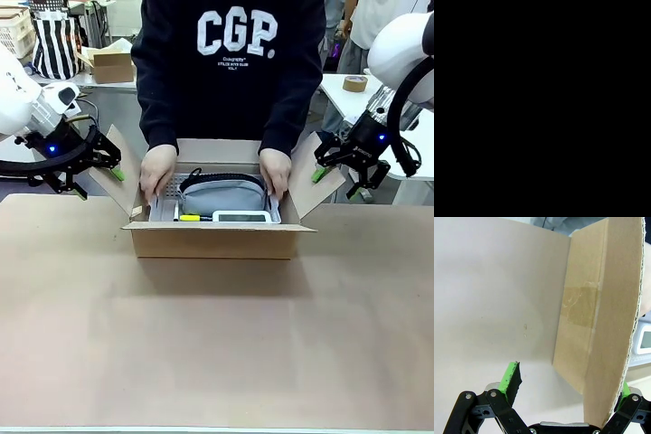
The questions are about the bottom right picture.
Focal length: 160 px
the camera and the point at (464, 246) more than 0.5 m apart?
No.
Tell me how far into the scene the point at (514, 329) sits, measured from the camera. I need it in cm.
26.7 cm.
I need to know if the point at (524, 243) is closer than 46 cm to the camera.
Yes.
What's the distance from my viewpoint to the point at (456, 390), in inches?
9.7 in.
